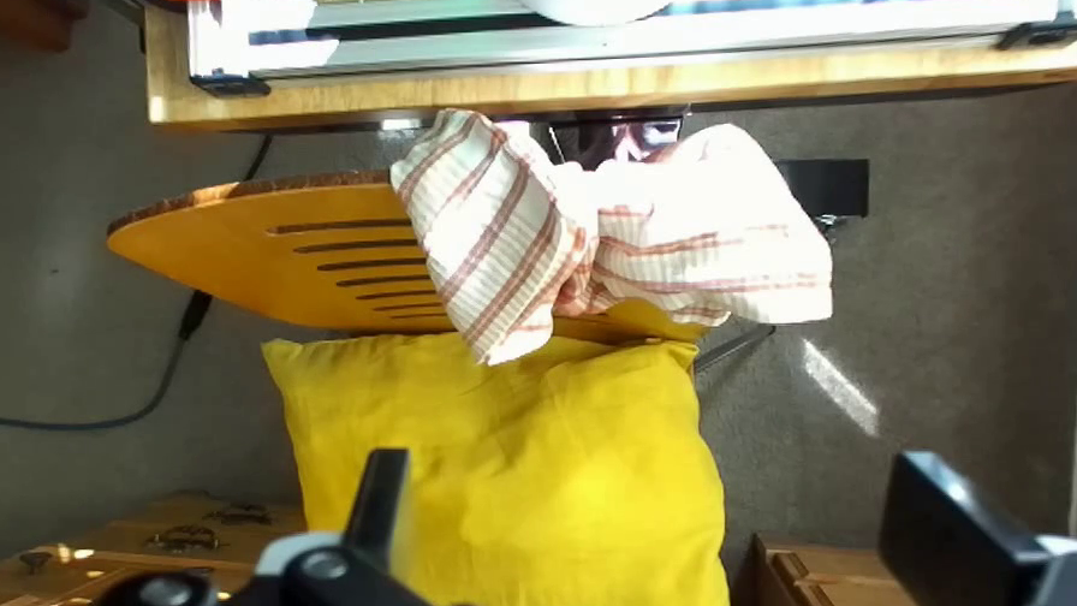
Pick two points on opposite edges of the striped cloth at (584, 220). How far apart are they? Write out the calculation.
Actual span ≈ 22.1 cm
Edge pixels: (421, 243), (789, 193)
Span in the image = √((789 − 421)² + (243 − 193)²) = 371 px
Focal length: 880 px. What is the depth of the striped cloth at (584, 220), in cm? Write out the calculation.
Depth = focal length × actual span ÷ span in the image = 880 × 22.1 ÷ 371 = 52.4 cm
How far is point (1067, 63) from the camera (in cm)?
44.9
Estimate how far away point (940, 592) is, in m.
0.140
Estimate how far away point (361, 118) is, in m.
0.512
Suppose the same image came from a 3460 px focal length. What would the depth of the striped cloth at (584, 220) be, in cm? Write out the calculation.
Depth = focal length × actual span ÷ span in the image = 3460 × 22.1 ÷ 371 = 206.1 cm
